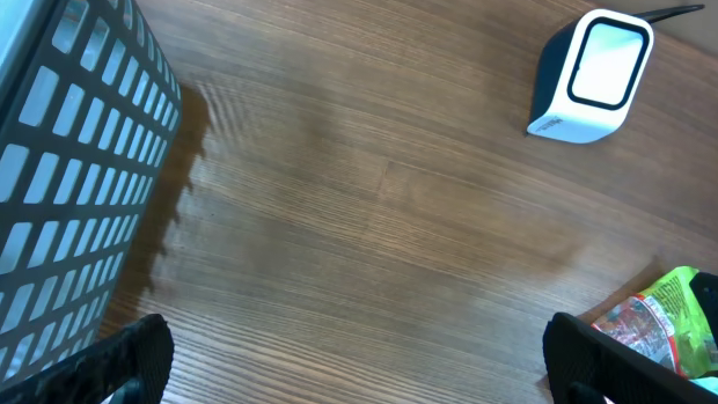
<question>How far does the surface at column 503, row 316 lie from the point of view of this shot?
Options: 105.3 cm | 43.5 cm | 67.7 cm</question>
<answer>43.5 cm</answer>
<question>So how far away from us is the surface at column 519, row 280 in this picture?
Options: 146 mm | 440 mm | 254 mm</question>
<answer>440 mm</answer>
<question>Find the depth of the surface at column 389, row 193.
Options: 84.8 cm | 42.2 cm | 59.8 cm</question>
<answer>42.2 cm</answer>
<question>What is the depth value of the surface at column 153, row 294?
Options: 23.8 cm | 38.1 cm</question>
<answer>38.1 cm</answer>
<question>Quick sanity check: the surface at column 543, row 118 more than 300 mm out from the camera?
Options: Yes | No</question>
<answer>Yes</answer>
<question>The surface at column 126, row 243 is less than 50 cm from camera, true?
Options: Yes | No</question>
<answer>Yes</answer>
